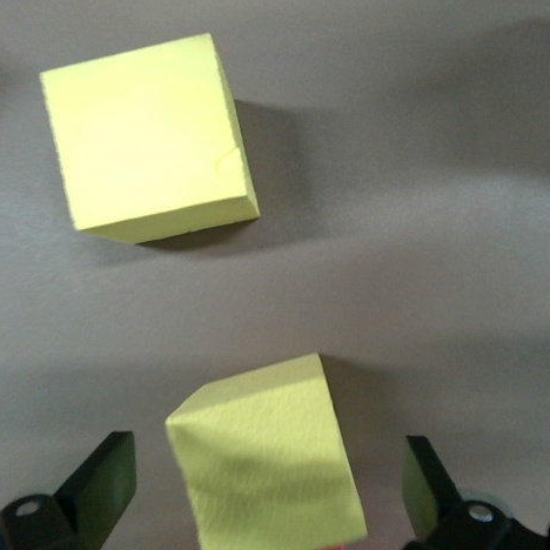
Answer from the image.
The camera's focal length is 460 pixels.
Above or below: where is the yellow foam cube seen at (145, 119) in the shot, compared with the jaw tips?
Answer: The yellow foam cube seen at (145, 119) appears above the jaw tips in the shot.
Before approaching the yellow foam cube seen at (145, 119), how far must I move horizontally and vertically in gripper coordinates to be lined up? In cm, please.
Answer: Shift 4.5 centimetres left and 12.2 centimetres up.
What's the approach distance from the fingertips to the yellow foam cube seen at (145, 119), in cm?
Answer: 0.8 centimetres.
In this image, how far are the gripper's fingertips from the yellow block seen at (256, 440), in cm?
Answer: I'd put it at 1.0 centimetres.
